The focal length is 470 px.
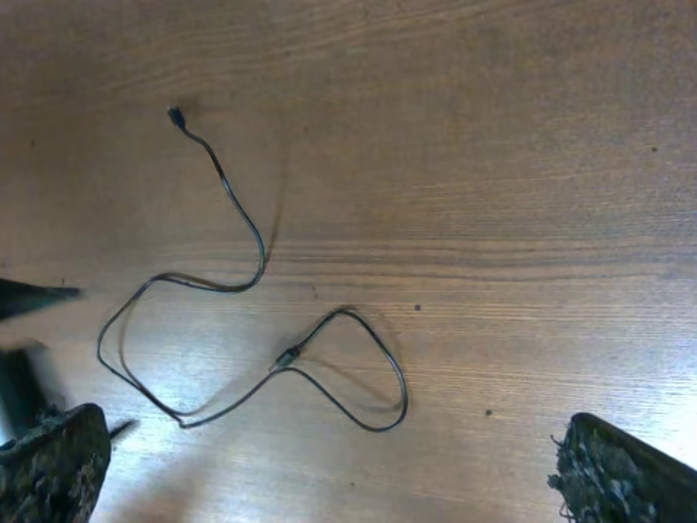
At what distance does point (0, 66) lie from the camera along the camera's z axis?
448 mm

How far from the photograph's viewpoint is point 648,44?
27.4cm

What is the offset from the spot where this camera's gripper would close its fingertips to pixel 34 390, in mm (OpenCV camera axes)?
(-136, 22, 108)

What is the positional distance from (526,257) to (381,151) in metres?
0.124

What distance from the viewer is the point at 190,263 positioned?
415 millimetres

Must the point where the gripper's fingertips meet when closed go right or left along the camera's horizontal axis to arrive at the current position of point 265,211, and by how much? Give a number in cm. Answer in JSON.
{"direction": "left", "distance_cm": 6.5}

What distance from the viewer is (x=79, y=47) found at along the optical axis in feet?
1.352

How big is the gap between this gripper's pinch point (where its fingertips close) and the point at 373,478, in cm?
33.3

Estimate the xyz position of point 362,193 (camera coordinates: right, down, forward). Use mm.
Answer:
(10, -50, 349)

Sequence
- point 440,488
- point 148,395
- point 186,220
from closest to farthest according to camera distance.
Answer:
1. point 440,488
2. point 186,220
3. point 148,395

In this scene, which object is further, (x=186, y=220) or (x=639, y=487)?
(x=186, y=220)

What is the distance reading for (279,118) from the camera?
360 mm

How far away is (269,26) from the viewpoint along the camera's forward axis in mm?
349

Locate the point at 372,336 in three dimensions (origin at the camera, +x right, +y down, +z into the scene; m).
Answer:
(0.019, 0.058, 0.367)

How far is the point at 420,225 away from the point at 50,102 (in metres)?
0.368

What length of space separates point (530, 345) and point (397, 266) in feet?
0.354

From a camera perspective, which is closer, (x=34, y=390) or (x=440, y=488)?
(x=34, y=390)

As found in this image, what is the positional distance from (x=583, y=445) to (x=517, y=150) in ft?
0.833

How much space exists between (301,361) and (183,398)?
13.9cm

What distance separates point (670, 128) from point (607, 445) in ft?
0.882

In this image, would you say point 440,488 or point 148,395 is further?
point 148,395

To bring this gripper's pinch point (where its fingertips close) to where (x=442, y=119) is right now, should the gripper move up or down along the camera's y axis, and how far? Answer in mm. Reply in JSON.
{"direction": "up", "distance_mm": 131}

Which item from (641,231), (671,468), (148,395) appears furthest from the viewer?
(148,395)

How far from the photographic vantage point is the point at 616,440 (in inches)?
3.11

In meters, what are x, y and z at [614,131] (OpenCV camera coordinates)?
(0.162, -0.079, 0.288)

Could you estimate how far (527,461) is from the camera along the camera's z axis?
0.346 meters

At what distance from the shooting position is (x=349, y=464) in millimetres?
399
